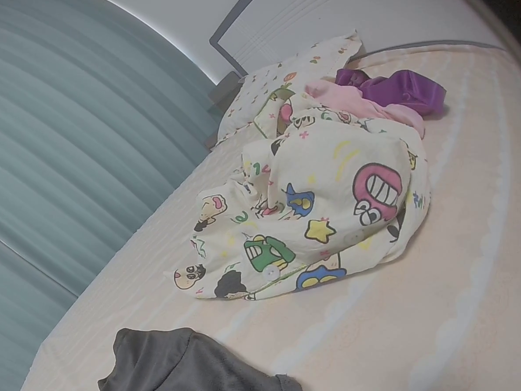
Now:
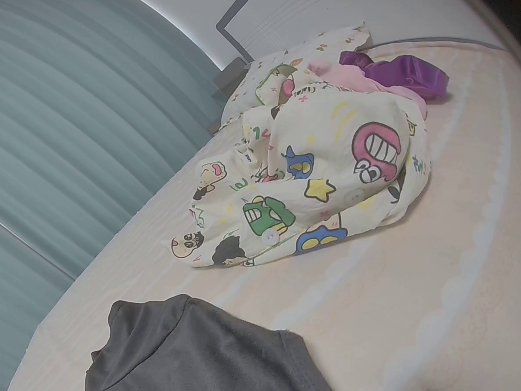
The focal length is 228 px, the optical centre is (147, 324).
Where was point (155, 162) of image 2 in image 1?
[153, 178]
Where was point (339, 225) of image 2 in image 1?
[338, 265]
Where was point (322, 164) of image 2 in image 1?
[322, 203]
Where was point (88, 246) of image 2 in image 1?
[88, 262]
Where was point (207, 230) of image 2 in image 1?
[209, 263]
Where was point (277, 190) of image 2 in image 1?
[277, 230]
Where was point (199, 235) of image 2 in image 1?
[201, 268]
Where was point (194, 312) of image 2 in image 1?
[198, 347]
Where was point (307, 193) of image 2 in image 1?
[307, 235]
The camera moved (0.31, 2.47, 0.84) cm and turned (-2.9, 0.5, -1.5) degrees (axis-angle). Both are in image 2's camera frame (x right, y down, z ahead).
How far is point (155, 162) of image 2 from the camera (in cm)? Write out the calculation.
In image 1: (153, 178)
Lens distortion: too large to triangulate
Estimated depth: about 124.3 cm
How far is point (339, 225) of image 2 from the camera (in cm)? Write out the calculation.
In image 1: (338, 265)
Lens distortion: too large to triangulate
Estimated depth: about 12.7 cm
